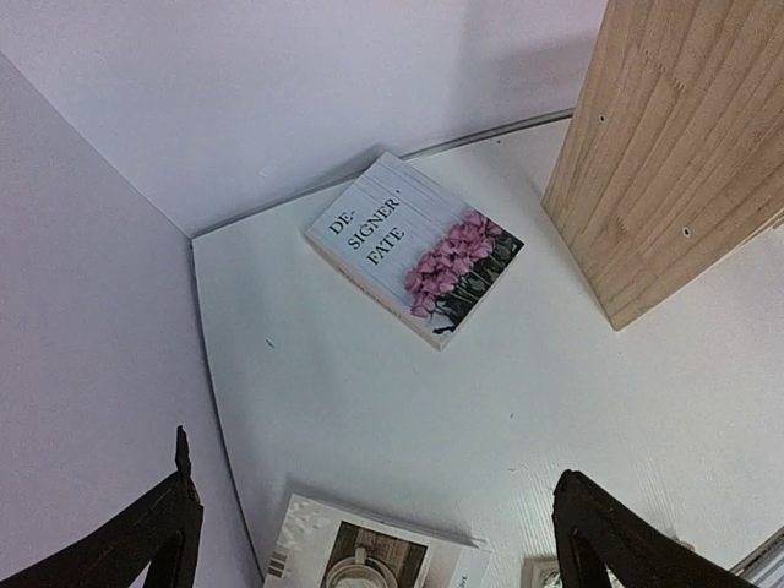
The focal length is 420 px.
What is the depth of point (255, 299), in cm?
53.4
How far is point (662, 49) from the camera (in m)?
0.216
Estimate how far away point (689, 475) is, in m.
0.380
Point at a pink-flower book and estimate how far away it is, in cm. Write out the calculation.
Pixel: (423, 254)
Edge pixels: (371, 295), (452, 193)
Size in the image = √((452 - 371)² + (295 - 193)²) = 130 px
Actual size ≈ 16.1 cm
Distance from the camera = focal length · actual size / size in the image = 420 · 16.1 / 130 = 52.0 cm
